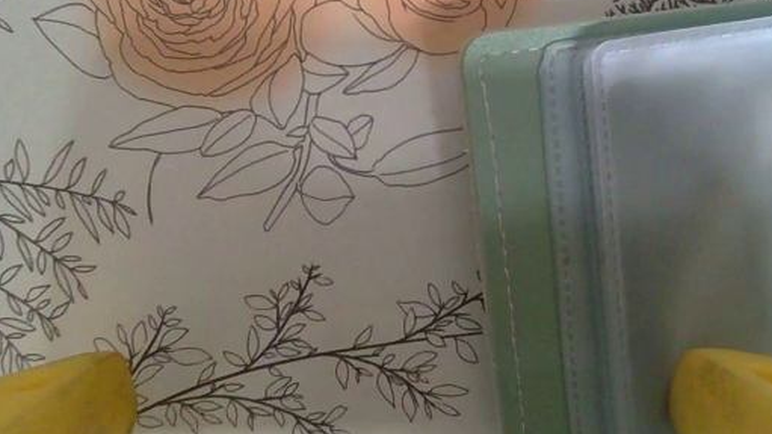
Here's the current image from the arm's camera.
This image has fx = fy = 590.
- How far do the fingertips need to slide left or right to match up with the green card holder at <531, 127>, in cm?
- 1.6cm to the right.
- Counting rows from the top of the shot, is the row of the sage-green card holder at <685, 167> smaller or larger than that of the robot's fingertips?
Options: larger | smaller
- smaller
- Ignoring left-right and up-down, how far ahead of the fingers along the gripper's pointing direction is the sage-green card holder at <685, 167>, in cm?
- 0.9cm.
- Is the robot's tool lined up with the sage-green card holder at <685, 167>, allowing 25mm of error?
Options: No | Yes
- No
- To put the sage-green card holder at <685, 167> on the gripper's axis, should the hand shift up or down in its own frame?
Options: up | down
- up
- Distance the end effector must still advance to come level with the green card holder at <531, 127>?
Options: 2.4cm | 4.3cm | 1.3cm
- 1.3cm
